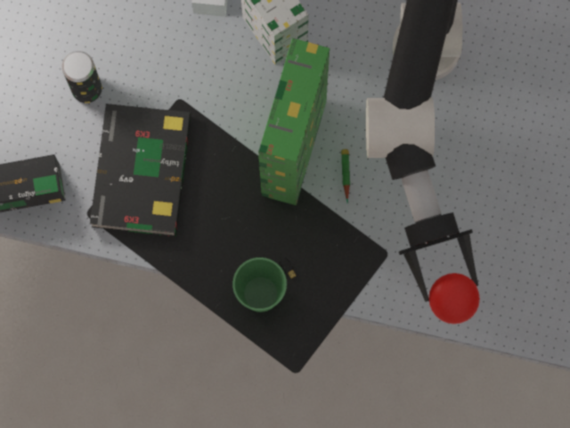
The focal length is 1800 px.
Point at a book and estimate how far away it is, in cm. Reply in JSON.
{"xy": [140, 169], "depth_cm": 300.1}
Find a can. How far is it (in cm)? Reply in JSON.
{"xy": [82, 77], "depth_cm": 292.7}
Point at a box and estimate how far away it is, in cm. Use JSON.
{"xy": [294, 121], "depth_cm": 273.7}
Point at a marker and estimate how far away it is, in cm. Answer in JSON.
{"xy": [346, 172], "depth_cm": 301.5}
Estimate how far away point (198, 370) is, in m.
3.635
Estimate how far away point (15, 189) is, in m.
2.953
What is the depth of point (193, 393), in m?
3.625
